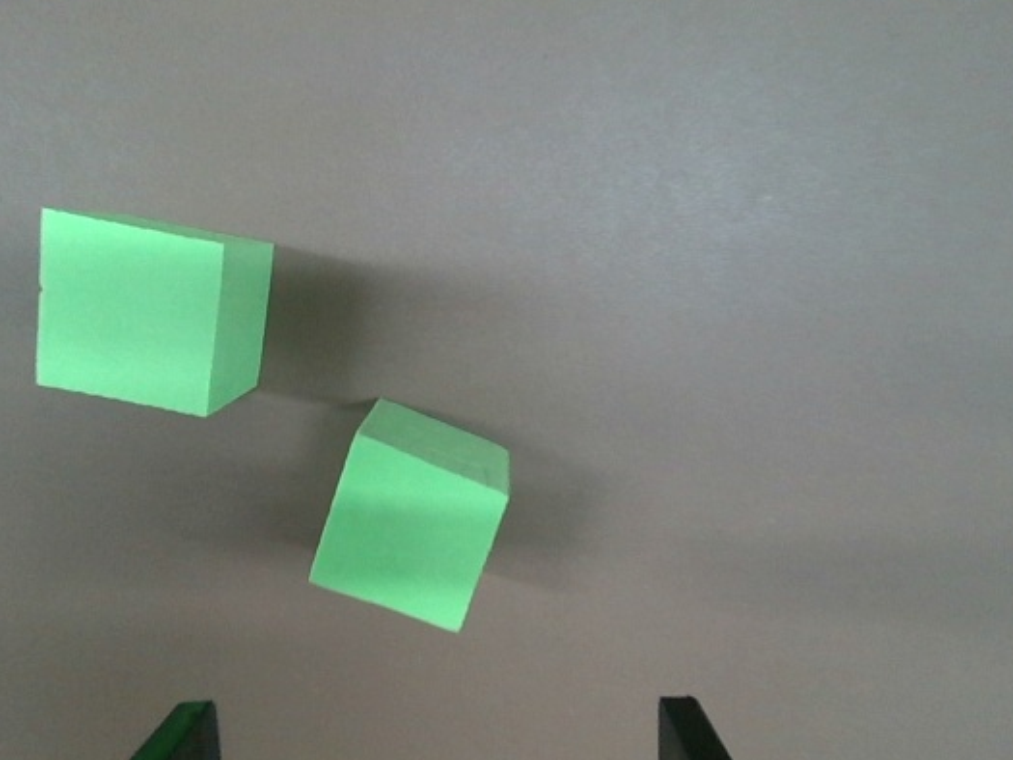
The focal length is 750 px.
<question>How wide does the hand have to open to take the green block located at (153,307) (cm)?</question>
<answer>about 7.8 centimetres</answer>
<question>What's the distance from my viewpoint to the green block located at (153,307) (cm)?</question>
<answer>about 25.0 centimetres</answer>
